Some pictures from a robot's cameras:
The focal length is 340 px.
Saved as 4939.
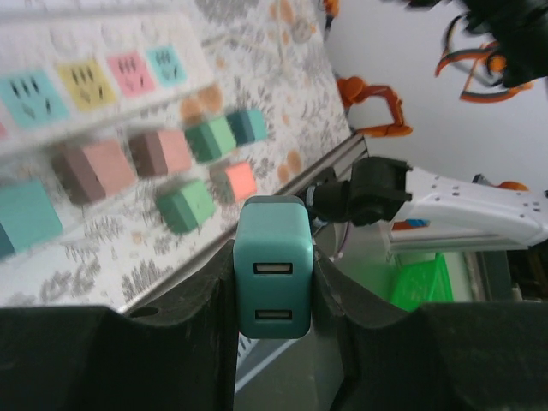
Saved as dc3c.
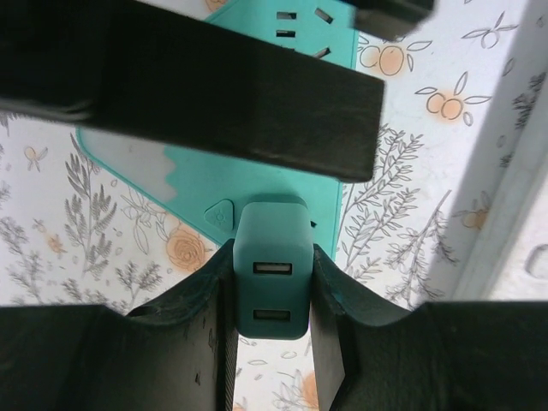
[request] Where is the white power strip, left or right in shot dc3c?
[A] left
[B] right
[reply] [B] right
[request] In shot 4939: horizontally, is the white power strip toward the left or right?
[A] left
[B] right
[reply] [A] left
